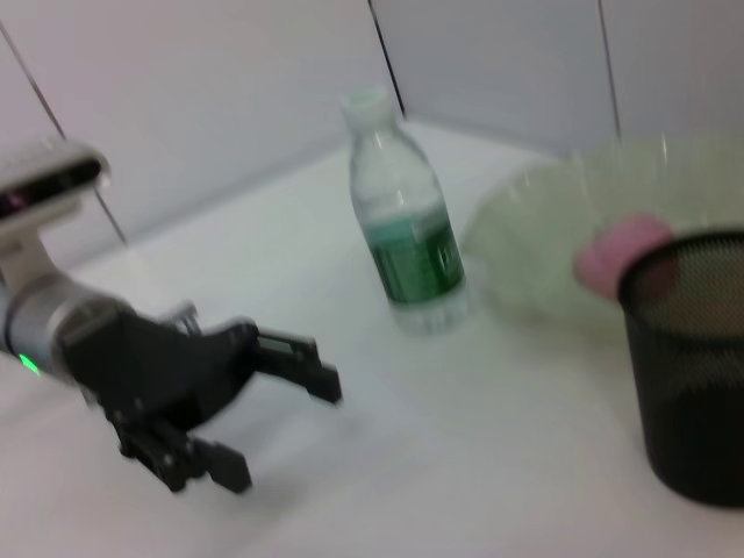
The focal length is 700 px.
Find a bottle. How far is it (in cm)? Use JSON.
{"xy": [396, 192], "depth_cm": 43.9}
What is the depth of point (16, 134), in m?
0.768
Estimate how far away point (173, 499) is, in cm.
43.7
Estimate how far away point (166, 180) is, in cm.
85.3
